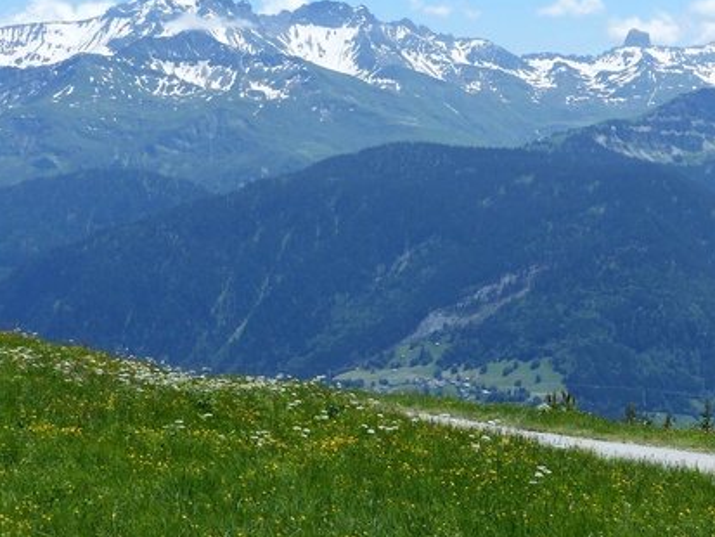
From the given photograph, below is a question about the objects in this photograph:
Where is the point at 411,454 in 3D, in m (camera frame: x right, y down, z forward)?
(0.79, 2.75, 16.19)

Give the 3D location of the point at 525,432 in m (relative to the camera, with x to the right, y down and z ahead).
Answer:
(4.01, 3.91, 26.12)

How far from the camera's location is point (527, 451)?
58.7 ft

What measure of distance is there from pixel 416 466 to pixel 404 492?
1.75 metres

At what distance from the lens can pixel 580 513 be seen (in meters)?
12.4

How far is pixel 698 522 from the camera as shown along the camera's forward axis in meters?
12.3

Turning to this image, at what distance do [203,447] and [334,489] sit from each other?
10.3 feet

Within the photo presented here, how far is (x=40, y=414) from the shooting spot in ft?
57.9

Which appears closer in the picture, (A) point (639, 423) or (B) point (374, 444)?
(B) point (374, 444)

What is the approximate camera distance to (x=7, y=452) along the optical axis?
1460 centimetres

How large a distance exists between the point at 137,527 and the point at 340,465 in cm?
428

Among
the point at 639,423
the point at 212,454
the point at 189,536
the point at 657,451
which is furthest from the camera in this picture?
the point at 639,423

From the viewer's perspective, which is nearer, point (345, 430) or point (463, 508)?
point (463, 508)

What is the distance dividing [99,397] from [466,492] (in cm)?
878

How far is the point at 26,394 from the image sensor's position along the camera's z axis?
63.5 feet

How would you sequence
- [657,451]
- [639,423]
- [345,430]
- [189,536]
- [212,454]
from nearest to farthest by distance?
[189,536] < [212,454] < [345,430] < [657,451] < [639,423]

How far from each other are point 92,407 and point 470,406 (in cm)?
1355

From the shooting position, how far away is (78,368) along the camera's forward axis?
79.0ft

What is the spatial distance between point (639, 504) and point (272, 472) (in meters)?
4.56

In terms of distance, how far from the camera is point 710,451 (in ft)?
82.3

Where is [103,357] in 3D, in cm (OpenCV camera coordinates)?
(-637, 224, 2772)

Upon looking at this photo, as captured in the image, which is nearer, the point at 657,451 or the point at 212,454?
the point at 212,454

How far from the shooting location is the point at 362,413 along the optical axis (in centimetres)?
2233
